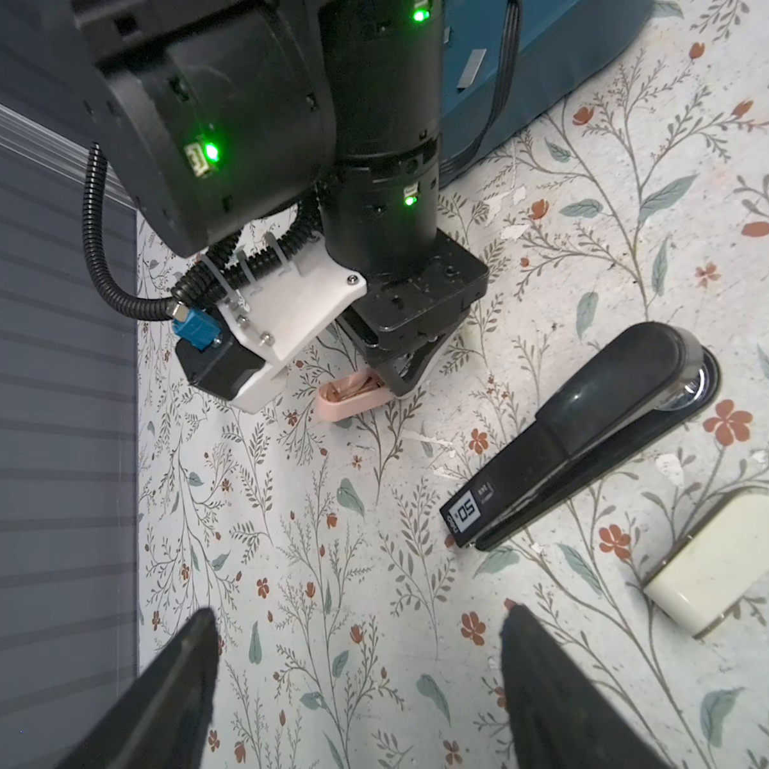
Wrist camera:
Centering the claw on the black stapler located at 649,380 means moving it 0.118 metres right and 0.012 metres up.
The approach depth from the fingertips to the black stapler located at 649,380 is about 0.091 metres.
